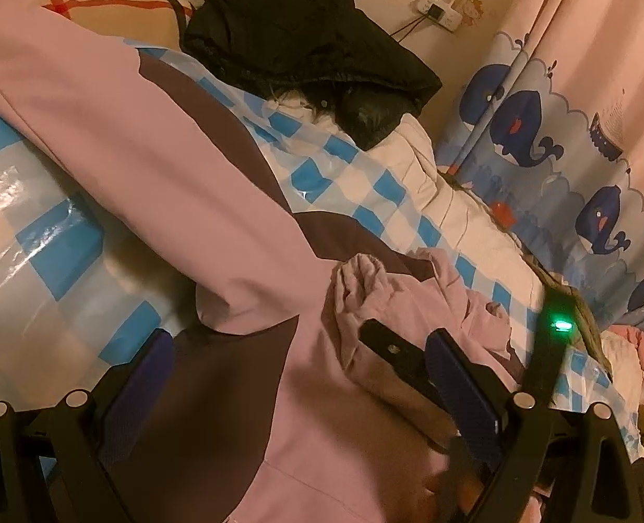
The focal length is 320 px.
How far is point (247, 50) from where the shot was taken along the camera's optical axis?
44.8 centimetres

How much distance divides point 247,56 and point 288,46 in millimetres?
88

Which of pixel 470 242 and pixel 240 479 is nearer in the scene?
pixel 240 479

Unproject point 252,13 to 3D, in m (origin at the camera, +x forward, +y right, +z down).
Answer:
(0.430, -0.114, -0.431)

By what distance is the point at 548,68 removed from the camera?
613mm

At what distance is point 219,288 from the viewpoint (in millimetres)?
208

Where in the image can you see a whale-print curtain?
[560,153]

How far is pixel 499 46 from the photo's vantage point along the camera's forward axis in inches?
24.68

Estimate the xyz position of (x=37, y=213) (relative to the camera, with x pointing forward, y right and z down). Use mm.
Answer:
(141, -176, -28)

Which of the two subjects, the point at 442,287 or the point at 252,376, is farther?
the point at 442,287

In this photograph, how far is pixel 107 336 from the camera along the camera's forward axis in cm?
17.6

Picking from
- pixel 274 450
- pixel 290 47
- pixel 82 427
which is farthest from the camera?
pixel 290 47

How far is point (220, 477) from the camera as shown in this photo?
0.515 feet

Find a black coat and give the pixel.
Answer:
[300,34]

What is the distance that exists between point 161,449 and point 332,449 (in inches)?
4.68

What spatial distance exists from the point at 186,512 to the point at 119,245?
0.618 ft

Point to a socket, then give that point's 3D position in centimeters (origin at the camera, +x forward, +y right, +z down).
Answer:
(441, 8), at (69.4, 37.8, -74.7)

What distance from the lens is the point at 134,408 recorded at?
7.5cm

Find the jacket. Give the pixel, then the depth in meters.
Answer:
(311, 466), 0.190 meters

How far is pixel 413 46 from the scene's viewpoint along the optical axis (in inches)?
31.41

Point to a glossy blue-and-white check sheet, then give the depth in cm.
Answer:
[39, 247], 14.1 cm

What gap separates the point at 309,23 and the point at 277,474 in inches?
26.37
